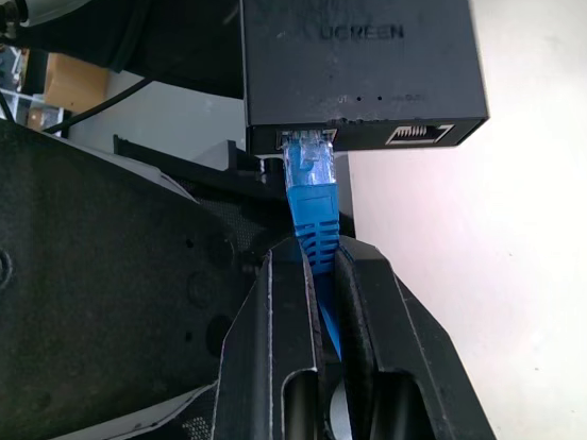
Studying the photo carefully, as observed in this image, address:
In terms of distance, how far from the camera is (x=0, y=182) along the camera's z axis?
0.210 metres

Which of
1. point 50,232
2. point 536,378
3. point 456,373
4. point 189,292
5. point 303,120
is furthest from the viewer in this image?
point 189,292

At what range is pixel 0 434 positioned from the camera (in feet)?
0.601

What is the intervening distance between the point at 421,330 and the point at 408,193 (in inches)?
7.14

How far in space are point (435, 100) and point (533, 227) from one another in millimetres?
130

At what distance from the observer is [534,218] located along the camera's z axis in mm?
188

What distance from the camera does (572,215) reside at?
17.7 centimetres

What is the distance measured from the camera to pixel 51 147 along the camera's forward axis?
23.7 centimetres

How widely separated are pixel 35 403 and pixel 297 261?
18.4cm

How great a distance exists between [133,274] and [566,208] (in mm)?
223

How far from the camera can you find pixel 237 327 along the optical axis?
6.9 cm

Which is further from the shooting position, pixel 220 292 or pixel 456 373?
pixel 220 292

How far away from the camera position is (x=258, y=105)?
0.084m

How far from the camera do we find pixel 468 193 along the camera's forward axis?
0.700 ft

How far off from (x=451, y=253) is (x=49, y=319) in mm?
206

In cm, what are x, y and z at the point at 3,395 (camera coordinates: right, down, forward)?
(-13.3, 8.1, 18.5)

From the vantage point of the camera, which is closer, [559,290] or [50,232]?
[559,290]

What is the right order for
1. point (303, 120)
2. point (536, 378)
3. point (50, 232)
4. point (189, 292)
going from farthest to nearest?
point (189, 292) → point (50, 232) → point (536, 378) → point (303, 120)

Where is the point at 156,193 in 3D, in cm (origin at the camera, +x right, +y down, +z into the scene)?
(-9.1, -1.7, 27.8)

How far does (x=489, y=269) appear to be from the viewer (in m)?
0.198

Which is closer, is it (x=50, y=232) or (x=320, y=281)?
(x=320, y=281)

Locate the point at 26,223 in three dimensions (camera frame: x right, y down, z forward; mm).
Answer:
(-138, 2, 211)

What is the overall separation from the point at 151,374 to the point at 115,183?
0.385 feet
